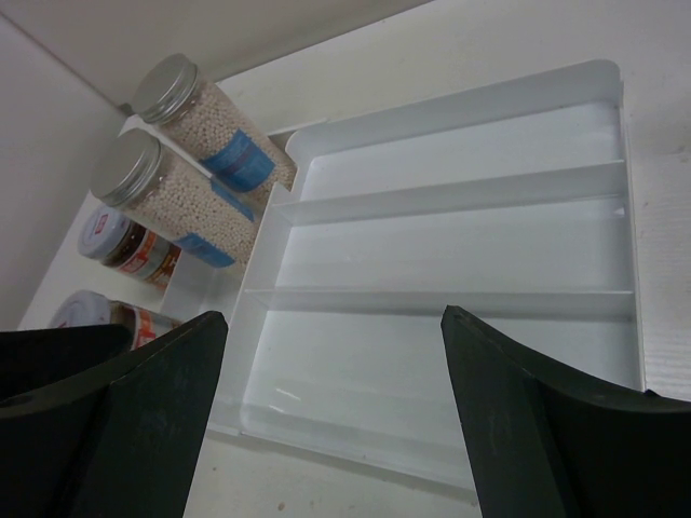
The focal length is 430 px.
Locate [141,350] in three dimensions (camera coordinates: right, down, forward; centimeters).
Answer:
(-5.1, 2.2, 10.4)

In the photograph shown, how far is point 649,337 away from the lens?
0.222m

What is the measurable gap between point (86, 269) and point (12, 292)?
0.187 m

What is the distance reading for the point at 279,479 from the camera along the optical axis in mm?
292

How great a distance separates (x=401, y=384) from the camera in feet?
0.911

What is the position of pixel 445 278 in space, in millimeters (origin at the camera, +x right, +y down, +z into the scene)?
(68, 11, 294)

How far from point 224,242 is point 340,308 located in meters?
0.106

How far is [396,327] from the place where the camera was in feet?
0.975

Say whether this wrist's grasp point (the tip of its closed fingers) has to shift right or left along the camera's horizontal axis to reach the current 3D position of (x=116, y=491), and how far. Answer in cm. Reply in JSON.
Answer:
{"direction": "left", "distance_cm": 3.9}

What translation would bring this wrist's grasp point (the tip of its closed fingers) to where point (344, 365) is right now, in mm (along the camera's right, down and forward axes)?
(3, 54, 155)

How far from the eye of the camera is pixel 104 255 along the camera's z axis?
1.250ft

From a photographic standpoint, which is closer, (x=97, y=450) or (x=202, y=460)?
(x=97, y=450)

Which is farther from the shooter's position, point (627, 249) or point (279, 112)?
point (279, 112)

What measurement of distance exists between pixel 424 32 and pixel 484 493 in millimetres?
436

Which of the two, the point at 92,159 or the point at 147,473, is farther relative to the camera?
the point at 92,159

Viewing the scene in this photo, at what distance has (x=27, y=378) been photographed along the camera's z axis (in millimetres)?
214

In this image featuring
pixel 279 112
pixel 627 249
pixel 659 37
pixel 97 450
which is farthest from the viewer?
pixel 279 112

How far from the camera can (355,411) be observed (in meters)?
0.285

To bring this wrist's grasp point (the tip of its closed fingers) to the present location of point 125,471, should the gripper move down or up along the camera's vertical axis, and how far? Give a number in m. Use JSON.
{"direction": "down", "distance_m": 0.022}

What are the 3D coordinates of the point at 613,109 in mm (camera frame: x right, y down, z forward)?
(181, -104, 285)

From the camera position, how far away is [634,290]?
0.693ft

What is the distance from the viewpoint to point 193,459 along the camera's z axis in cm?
11.8

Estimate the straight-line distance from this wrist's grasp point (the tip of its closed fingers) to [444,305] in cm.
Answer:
15.1

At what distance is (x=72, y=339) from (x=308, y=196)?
0.227m

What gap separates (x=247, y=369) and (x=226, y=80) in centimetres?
44.9

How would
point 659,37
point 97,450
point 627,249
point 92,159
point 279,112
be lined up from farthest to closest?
point 92,159 → point 279,112 → point 659,37 → point 627,249 → point 97,450

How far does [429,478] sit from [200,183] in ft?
0.820
